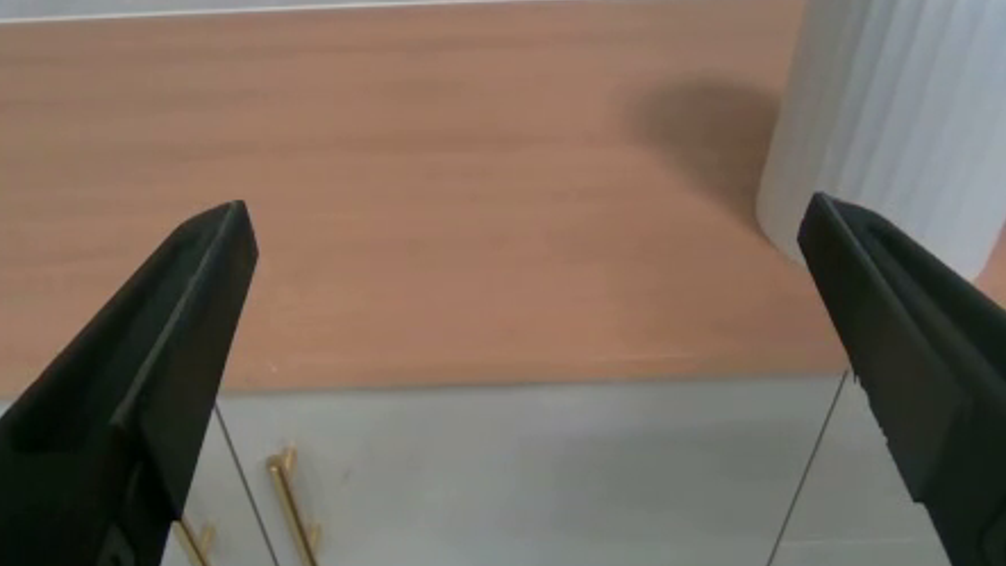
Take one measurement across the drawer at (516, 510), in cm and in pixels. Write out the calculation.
Real size ≈ 39.1 cm
Opposite edges: (263, 518), (789, 503)
Size in the image = sqrt((789 - 263)^2 + (518 - 503)^2) = 526 px
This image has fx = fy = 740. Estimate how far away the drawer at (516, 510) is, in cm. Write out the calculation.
Distance from the camera = focal length * real size / size in the image = 740 * 39.1 / 526 = 55.0 cm
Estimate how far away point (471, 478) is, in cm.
50.5
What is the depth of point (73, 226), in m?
0.547
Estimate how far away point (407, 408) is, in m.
0.447
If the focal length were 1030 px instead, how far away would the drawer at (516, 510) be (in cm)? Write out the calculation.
Distance from the camera = focal length * real size / size in the image = 1030 * 39.1 / 526 = 76.6 cm
